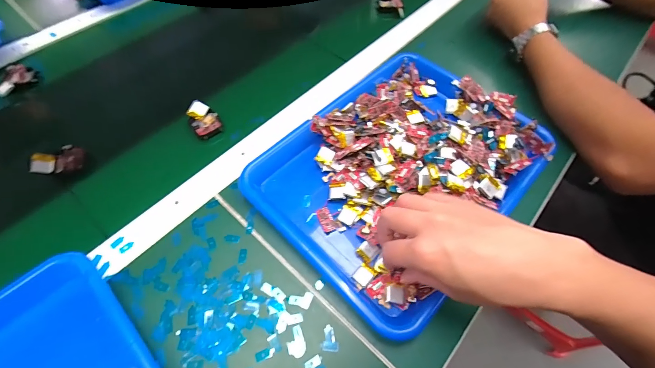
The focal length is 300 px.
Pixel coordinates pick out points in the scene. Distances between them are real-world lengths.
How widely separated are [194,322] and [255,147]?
0.213m

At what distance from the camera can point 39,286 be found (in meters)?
0.281

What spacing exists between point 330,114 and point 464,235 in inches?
8.90

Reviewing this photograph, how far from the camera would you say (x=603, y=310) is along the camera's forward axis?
0.208m

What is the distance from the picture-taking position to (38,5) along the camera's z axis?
63.2 centimetres

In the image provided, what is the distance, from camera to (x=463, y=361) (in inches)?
39.57

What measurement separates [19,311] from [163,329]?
12.9 cm

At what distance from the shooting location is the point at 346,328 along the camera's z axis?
29.2 centimetres

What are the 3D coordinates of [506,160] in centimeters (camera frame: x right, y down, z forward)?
(21.8, -2.9, 36.5)

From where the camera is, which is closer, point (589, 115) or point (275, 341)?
point (275, 341)

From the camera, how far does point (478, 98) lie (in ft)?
1.323

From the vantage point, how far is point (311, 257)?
11.84 inches

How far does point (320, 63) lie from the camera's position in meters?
0.487

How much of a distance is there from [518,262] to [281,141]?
0.878 feet

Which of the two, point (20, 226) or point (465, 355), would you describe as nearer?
point (20, 226)

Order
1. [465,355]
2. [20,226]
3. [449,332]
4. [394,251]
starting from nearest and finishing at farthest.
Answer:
[394,251] < [449,332] < [20,226] < [465,355]

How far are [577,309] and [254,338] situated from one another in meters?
0.262

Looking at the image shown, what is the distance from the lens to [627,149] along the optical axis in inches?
13.45

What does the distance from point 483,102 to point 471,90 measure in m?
0.023

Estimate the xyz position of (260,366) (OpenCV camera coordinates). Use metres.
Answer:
(-0.062, 0.167, 0.275)

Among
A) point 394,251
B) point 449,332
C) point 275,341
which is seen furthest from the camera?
point 449,332

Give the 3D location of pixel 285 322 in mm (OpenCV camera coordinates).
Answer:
(-41, 135, 292)

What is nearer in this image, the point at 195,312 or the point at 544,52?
the point at 195,312
